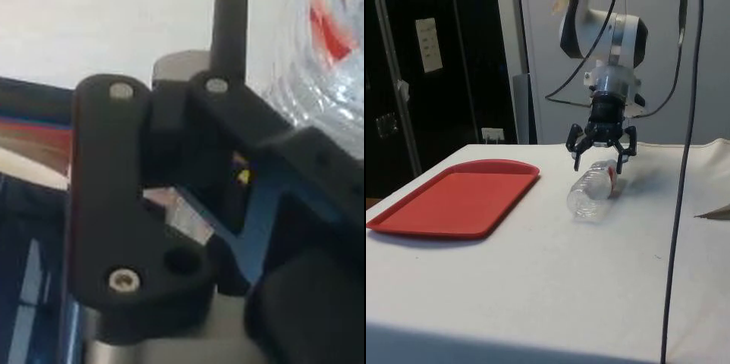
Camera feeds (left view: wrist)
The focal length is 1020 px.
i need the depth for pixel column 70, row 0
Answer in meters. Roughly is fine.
around 0.5 m

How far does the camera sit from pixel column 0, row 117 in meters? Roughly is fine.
around 1.3 m

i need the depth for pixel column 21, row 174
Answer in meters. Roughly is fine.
around 1.5 m

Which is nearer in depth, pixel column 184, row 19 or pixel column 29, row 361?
pixel column 184, row 19

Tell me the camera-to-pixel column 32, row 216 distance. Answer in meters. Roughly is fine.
around 1.9 m

